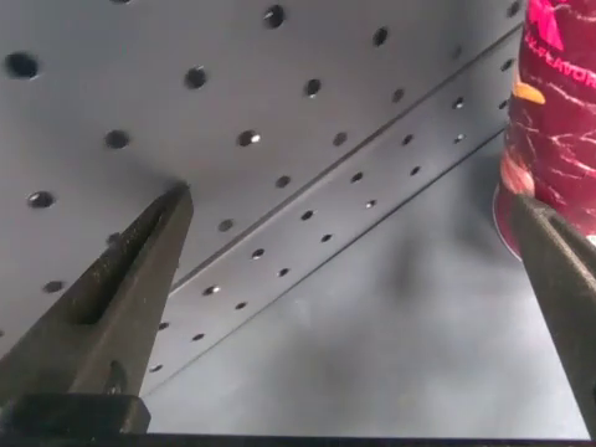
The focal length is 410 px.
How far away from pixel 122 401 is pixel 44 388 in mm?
13

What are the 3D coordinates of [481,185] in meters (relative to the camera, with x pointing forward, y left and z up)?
(0.186, -0.085, 0.018)

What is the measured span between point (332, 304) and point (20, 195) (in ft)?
0.416

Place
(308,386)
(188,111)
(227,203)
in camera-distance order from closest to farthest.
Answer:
(188,111) → (227,203) → (308,386)

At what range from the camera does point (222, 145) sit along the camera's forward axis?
12.1cm

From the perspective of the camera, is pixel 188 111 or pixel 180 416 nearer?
pixel 188 111

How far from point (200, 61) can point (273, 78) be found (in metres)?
0.021

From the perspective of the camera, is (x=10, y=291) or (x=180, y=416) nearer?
(x=10, y=291)

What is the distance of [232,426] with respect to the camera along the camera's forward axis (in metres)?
0.182

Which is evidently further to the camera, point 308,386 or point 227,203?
point 308,386

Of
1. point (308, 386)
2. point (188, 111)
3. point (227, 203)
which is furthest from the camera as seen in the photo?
point (308, 386)

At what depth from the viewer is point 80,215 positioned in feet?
0.376

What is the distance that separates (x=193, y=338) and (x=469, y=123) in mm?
156

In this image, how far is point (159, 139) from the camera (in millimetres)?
110

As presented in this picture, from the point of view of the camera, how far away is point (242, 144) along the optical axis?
124 millimetres

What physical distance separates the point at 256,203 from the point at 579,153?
0.097 metres

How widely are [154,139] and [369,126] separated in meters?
0.074

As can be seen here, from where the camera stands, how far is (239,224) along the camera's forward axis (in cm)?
14.8

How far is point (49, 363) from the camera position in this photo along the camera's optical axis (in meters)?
0.071

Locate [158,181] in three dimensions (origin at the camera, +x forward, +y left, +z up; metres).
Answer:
(0.119, 0.040, 0.012)

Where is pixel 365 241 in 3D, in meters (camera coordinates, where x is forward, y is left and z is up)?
(0.193, -0.032, -0.009)

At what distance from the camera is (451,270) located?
175 mm

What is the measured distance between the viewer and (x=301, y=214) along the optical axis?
6.36 inches
